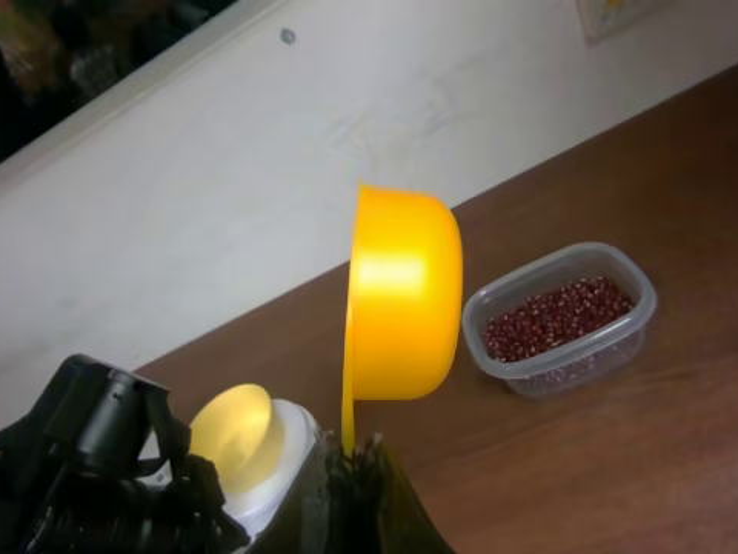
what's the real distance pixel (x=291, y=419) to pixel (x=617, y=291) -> Best guess: 36.3 centimetres.
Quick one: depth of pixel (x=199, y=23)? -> Roughly 63.8 centimetres from the viewpoint.
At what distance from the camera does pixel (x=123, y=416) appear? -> 31.7 centimetres from the camera.
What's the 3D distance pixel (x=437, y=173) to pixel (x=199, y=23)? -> Close to 38.2 centimetres.
